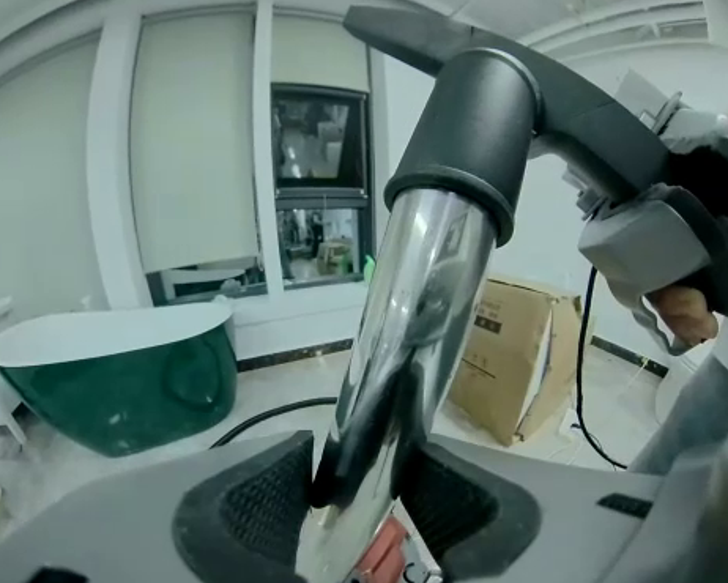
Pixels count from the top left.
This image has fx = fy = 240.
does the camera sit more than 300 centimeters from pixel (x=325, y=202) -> no
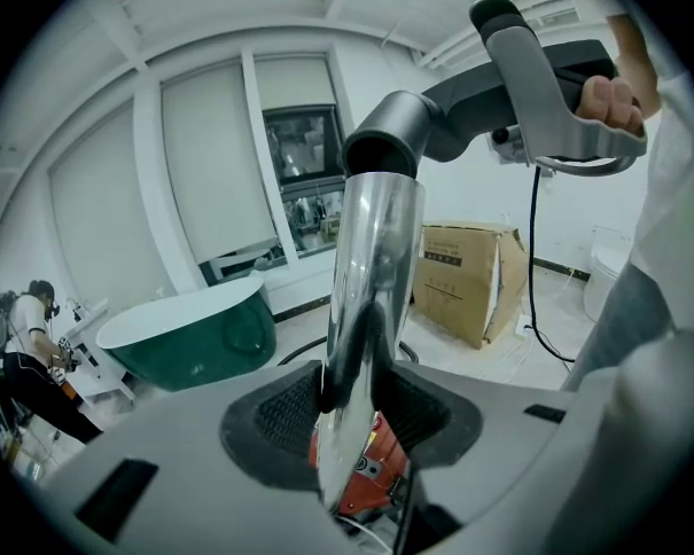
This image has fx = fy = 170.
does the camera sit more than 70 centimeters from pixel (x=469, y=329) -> yes
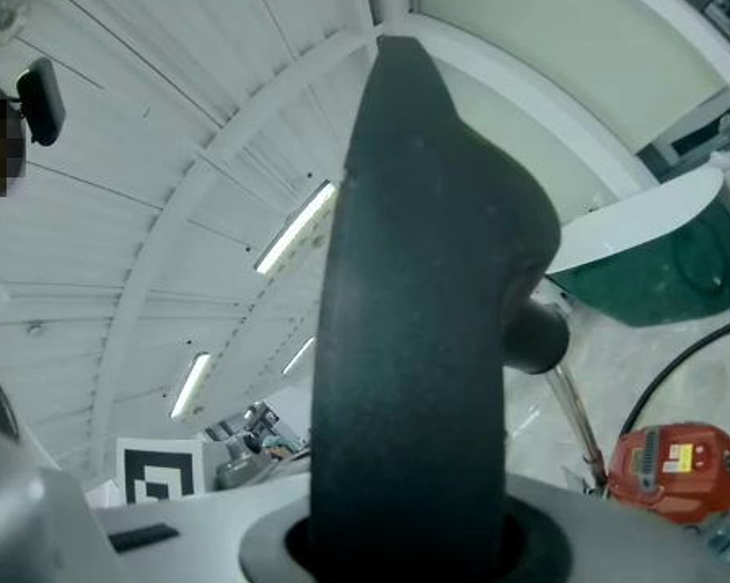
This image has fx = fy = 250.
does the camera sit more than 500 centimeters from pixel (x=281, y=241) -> no
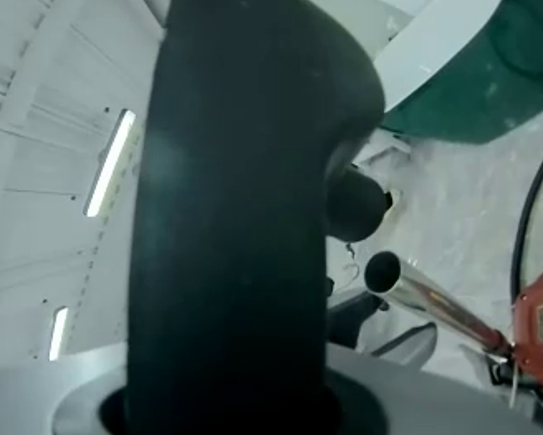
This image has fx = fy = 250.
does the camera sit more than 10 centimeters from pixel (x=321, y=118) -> no
